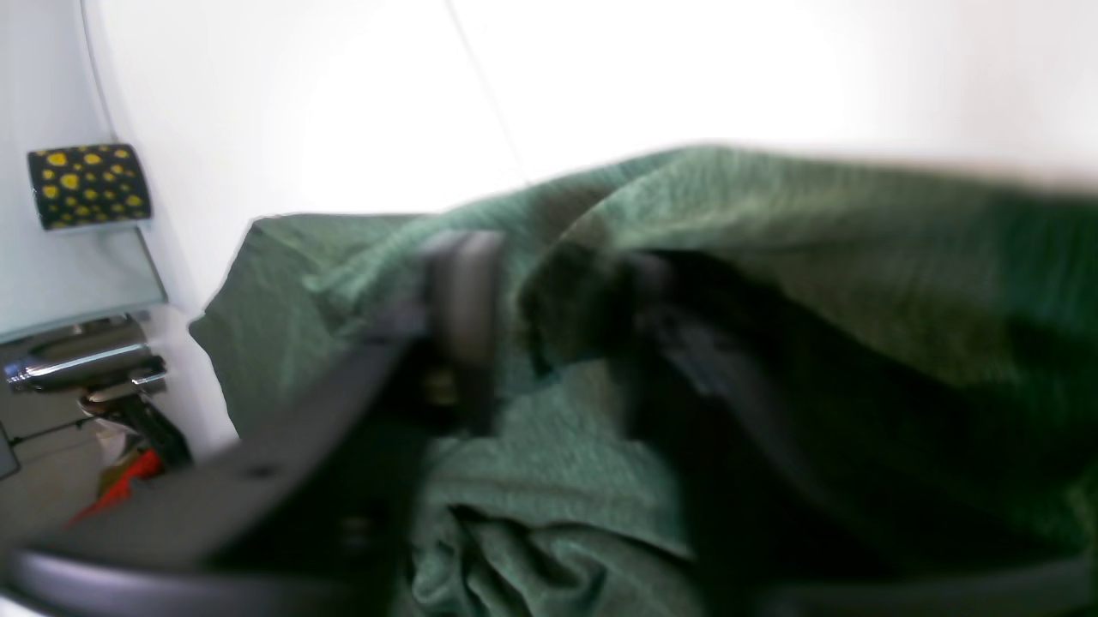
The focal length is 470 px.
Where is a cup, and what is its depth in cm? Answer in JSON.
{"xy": [87, 186], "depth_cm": 49.4}
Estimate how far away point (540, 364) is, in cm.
14.3
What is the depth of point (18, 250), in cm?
52.0
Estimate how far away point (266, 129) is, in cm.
27.0
